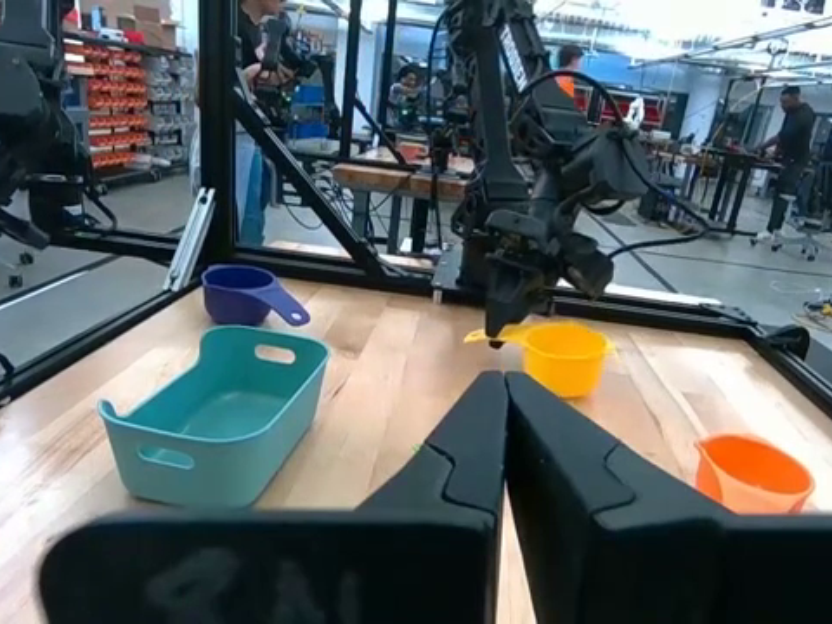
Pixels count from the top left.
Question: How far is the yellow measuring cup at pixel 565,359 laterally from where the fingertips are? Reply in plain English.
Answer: Close to 9.8 centimetres right.

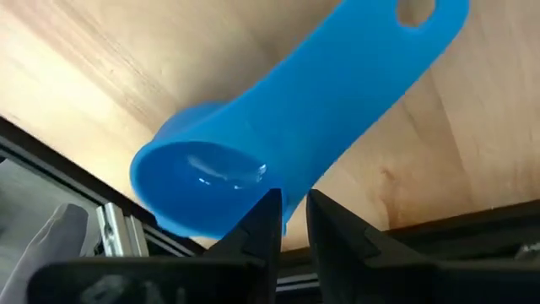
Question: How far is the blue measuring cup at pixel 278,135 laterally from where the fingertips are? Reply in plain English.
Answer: Close to 0.7 centimetres left.

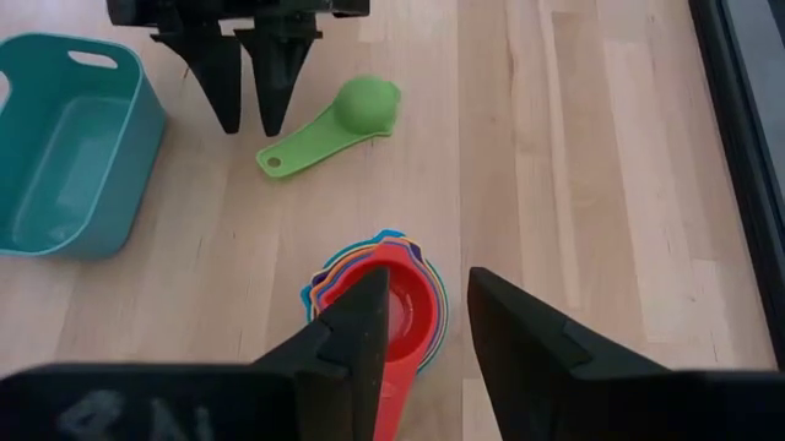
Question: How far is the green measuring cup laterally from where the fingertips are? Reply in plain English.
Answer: Close to 6.2 centimetres left.

